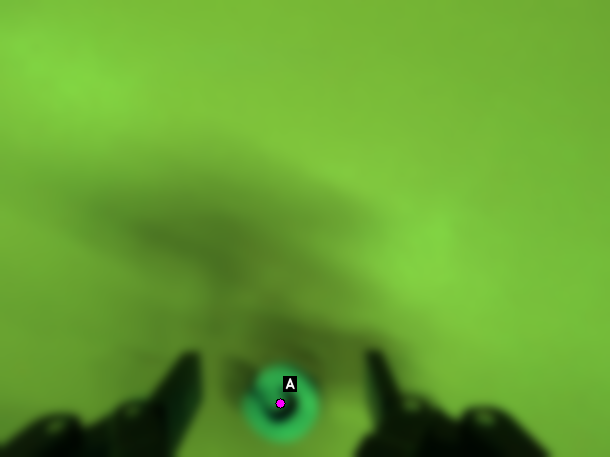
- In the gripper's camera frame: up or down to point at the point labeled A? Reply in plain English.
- Head down to aim at the point labeled A.
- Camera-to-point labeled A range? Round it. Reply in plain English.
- 16 cm or so.
